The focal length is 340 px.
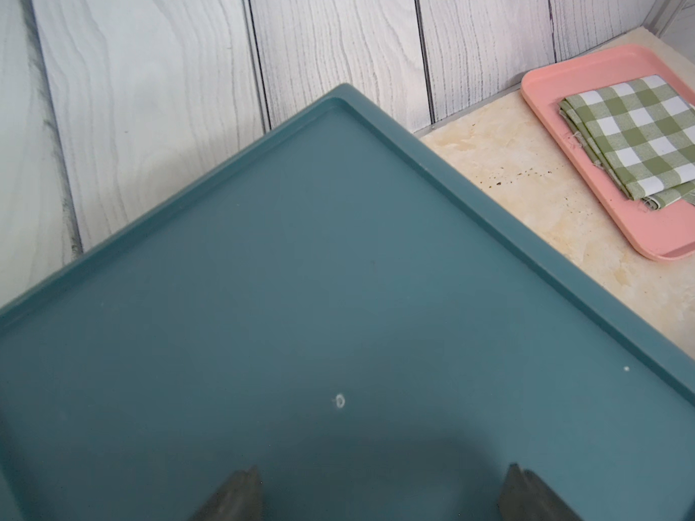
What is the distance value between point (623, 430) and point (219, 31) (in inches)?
13.77

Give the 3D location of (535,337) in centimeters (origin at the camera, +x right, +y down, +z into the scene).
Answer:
(6.2, 2.4, 10.5)

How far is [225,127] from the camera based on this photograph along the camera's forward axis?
0.349 meters

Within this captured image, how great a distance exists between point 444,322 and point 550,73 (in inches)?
20.77

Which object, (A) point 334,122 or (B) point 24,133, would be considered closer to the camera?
(A) point 334,122

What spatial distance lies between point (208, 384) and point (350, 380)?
46mm

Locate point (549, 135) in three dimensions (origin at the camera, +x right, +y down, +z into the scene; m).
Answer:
(0.271, -0.155, 0.447)

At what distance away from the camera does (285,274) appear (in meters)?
0.128

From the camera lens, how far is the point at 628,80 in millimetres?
454

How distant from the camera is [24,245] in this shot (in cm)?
33.4

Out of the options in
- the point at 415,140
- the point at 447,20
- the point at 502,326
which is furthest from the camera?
the point at 447,20

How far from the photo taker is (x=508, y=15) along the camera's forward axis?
421 millimetres

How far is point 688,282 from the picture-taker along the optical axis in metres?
0.343

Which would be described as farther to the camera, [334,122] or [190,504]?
[334,122]

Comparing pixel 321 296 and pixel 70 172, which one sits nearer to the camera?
pixel 321 296

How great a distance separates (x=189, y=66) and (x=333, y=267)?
26.1cm

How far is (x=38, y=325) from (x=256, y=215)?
8.4 cm

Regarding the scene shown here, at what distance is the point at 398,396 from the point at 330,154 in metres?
0.100

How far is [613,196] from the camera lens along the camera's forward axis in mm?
392

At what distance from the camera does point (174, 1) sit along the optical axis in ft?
0.891

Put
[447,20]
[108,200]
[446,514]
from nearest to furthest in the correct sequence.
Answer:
[446,514], [108,200], [447,20]

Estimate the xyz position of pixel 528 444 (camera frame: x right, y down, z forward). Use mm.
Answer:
(53, 50, 92)

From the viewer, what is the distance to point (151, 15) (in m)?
0.270
